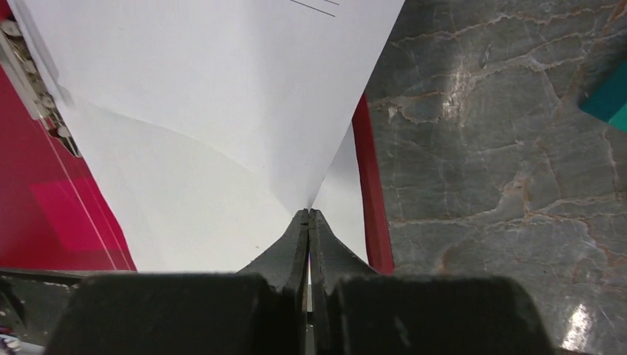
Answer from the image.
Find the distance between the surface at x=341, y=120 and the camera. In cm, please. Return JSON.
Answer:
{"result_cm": 17.4}
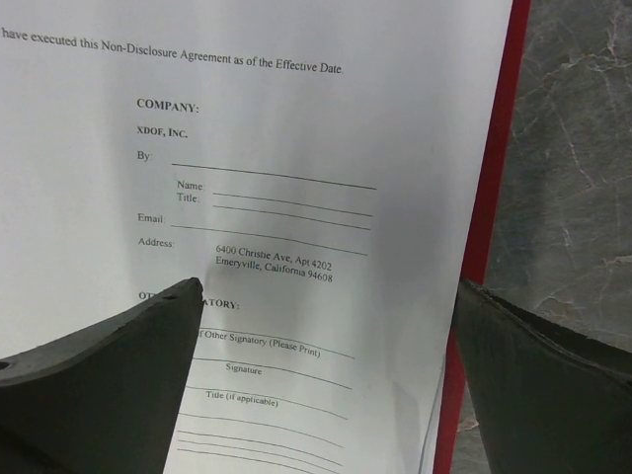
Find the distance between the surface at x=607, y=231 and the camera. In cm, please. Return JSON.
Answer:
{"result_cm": 14.0}
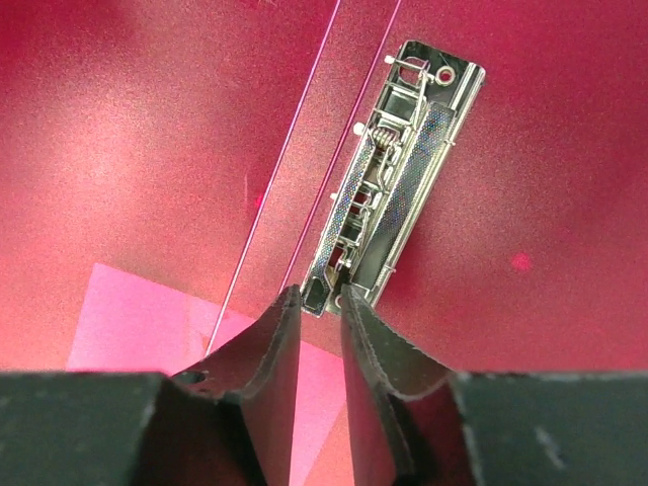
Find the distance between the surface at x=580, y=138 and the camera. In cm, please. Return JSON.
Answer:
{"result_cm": 14.6}
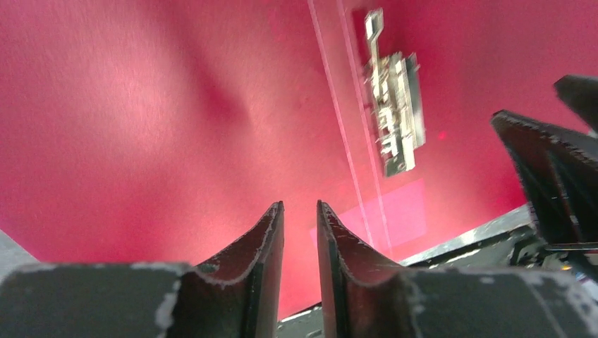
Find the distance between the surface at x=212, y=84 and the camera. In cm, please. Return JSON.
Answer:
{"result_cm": 19.4}
